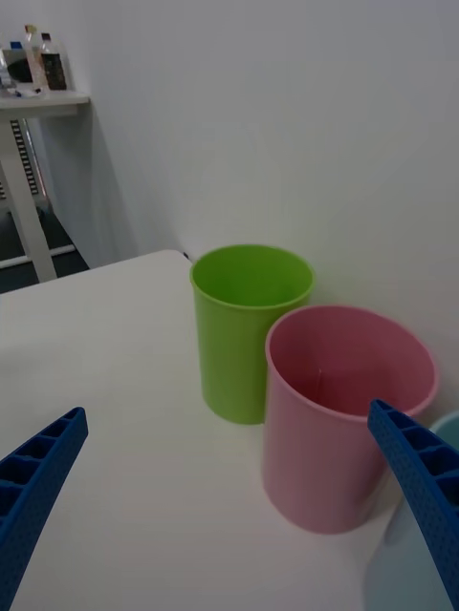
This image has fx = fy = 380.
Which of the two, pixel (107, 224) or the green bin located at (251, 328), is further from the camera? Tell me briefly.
For pixel (107, 224) versus the green bin located at (251, 328), the deeper object is pixel (107, 224).
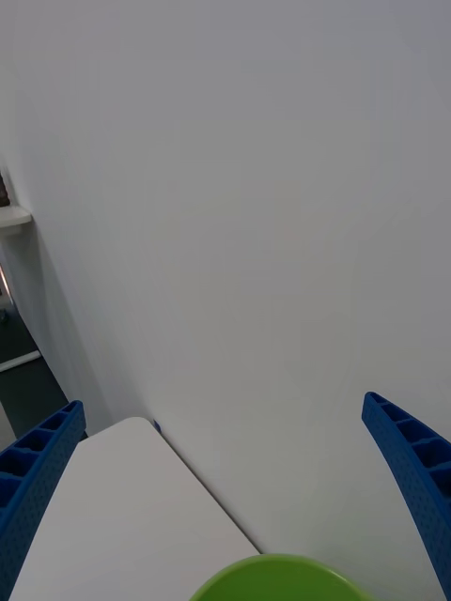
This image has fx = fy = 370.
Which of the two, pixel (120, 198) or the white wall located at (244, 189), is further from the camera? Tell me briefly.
For pixel (120, 198) versus the white wall located at (244, 189), the deeper object is pixel (120, 198).
